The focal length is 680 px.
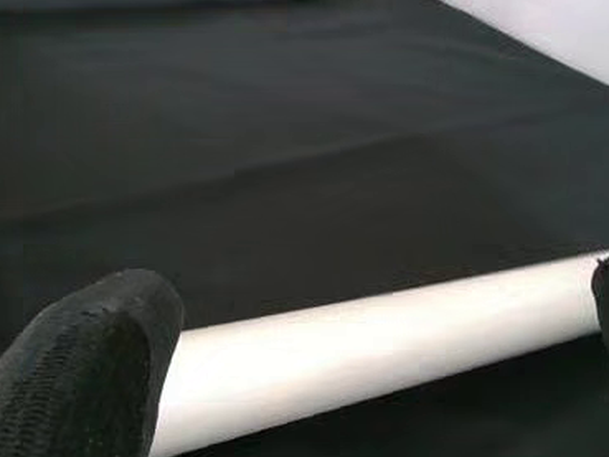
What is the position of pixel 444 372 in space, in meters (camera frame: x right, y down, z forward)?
(0.054, 0.055, 0.255)

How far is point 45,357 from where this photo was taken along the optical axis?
7.2 centimetres

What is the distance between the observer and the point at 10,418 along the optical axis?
66mm

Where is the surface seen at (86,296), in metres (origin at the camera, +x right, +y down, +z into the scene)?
(-0.027, 0.009, 0.086)

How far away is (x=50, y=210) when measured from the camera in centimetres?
37.3

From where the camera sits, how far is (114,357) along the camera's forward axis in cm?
7.7

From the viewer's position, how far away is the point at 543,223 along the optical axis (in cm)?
40.4

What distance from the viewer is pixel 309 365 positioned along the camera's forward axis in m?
0.232

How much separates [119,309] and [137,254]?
0.271m

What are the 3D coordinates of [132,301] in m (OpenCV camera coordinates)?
(-0.022, 0.009, 0.087)

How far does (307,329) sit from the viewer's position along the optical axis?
24.0 cm

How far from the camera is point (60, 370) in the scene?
71mm

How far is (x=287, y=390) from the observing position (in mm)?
227
